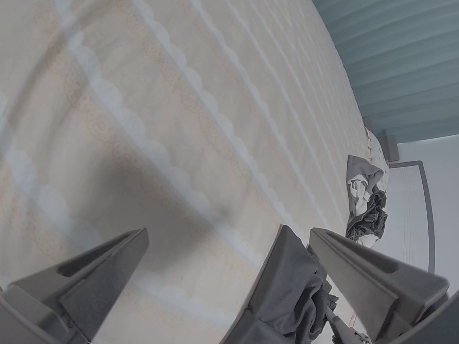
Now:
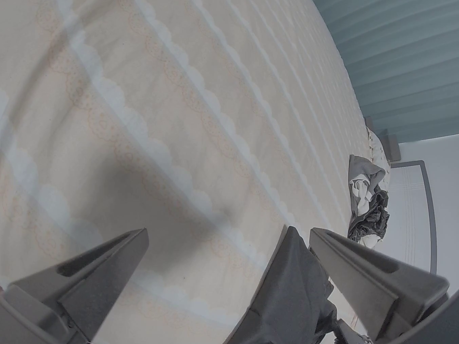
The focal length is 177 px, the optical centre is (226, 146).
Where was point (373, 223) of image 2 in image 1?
[371, 224]
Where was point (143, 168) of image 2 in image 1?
[141, 169]
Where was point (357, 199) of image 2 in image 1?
[355, 199]
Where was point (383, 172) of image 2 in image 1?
[381, 172]
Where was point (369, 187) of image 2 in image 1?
[367, 187]
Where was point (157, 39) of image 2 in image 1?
[155, 40]
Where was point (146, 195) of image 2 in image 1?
[144, 196]
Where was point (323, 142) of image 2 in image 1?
[321, 142]
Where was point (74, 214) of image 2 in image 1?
[73, 215]
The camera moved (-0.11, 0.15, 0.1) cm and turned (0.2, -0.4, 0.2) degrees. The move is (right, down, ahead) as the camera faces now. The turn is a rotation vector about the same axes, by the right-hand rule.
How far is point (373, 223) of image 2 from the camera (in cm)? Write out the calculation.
Same point in image 1: (371, 224)
Lens distortion: too large to triangulate
Depth by eye ~ 46.5 cm
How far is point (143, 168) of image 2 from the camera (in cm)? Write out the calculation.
Same point in image 1: (141, 169)
Lens distortion: too large to triangulate
Depth by eye ~ 12.1 cm
